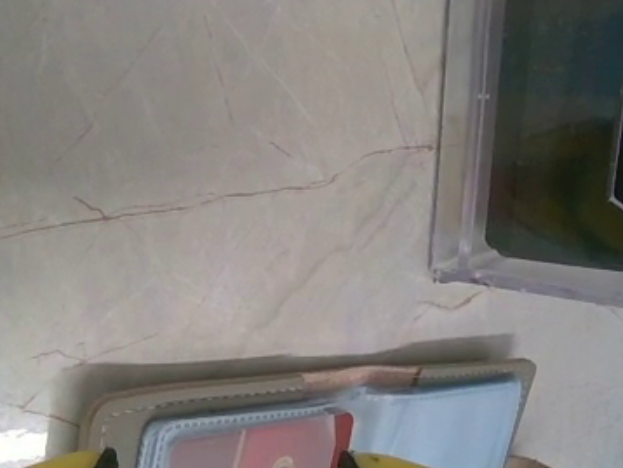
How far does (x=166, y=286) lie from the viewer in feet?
0.464

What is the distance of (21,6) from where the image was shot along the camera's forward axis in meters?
0.110

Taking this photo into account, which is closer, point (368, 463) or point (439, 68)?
point (368, 463)

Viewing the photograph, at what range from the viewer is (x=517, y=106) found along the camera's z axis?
196mm

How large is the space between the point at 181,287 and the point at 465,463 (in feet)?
0.392

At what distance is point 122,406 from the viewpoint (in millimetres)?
134

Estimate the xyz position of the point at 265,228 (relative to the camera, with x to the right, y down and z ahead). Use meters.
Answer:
(-0.011, -0.001, 0.156)

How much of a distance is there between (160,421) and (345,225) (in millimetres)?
67

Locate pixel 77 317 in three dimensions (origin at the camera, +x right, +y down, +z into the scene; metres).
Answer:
(-0.046, 0.016, 0.129)

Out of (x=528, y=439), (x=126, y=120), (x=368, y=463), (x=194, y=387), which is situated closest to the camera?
(x=368, y=463)

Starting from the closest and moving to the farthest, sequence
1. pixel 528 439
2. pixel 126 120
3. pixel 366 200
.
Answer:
pixel 126 120, pixel 366 200, pixel 528 439

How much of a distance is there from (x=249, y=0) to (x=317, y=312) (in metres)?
0.077

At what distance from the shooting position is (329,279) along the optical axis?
0.571 feet

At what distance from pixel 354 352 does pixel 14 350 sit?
3.67 inches

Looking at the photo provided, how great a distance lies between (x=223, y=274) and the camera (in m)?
0.151

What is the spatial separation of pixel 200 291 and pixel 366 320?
56 millimetres

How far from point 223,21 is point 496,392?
5.59 inches

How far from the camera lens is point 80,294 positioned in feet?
0.421

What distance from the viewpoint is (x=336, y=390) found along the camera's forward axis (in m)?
0.176

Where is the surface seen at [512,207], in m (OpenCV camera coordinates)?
(0.057, -0.008, 0.205)

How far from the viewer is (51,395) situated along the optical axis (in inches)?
5.05

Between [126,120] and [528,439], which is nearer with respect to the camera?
[126,120]

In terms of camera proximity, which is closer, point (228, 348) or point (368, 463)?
point (368, 463)
